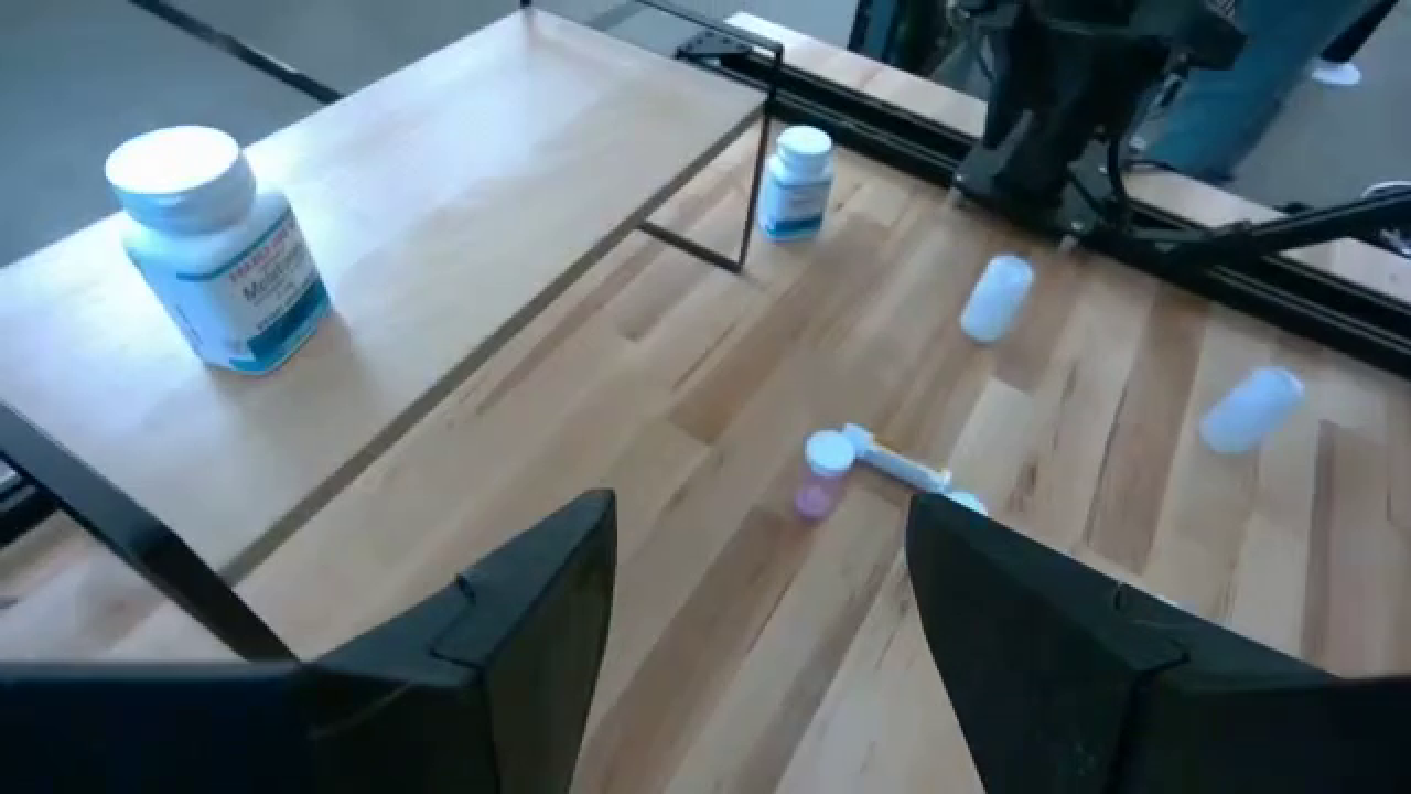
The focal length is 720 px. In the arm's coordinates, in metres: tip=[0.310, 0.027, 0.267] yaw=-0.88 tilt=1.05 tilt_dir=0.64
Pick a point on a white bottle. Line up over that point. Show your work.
White bottle: at (212, 241)
Where the gripper would land: below the picture
Offset right in the picture ≈ -0.175 m
Offset up in the picture ≈ 0.140 m
Picture right, in the arm's axes = (cos(yaw), sin(yaw)) = (cos(-0.88), sin(-0.88)) = (0.637, -0.771)
Picture up, in the arm's axes = (-sin(yaw), cos(yaw)) = (0.771, 0.637)
Move = offset right × picture right + offset up × picture up = -0.175 × (0.637, -0.771) + 0.140 × (0.771, 0.637) = (-0.004, 0.224) m
New position = tip + move = (0.310, 0.027) + (-0.004, 0.224) = (0.306, 0.251) m
Length of the move = √((-0.004)² + 0.224²) = 0.224 m
Already lined up (within 0.02 m)? 0.224 ≥ 0.02, so no
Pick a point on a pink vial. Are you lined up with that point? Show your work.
Pink vial: at (830, 453)
Where the gripper would land: below the picture
Offset right in the picture ≈ 0.074 m
Offset up in the picture ≈ 0.177 m
Picture right, in the arm's axes = (cos(yaw), sin(yaw)) = (cos(-0.88), sin(-0.88)) = (0.637, -0.771)
Picture up, in the arm's axes = (-sin(yaw), cos(yaw)) = (0.771, 0.637)
Move = offset right × picture right + offset up × picture up = 0.074 × (0.637, -0.771) + 0.177 × (0.771, 0.637) = (0.184, 0.056) m
New position = tip + move = (0.310, 0.027) + (0.184, 0.056) = (0.494, 0.083) m
Length of the move = √(0.184² + 0.056²) = 0.192 m
Lined up (within 0.02 m)? 0.192 ≥ 0.02, so no
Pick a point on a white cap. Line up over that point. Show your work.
White cap: at (179, 173)
Where the gripper would land: below the picture
Offset right in the picture ≈ -0.180 m
Offset up in the picture ≈ 0.149 m
Picture right, in the arm's axes = (cos(yaw), sin(yaw)) = (cos(-0.88), sin(-0.88)) = (0.637, -0.771)
Picture up, in the arm's axes = (-sin(yaw), cos(yaw)) = (0.771, 0.637)
Move = offset right × picture right + offset up × picture up = -0.180 × (0.637, -0.771) + 0.149 × (0.771, 0.637) = (0.000, 0.234) m
New position = tip + move = (0.310, 0.027) + (0.000, 0.234) = (0.310, 0.261) m
Length of the move = √(0.000² + 0.234²) = 0.234 m
Already lined up (within 0.02 m)? 0.234 ≥ 0.02, so no
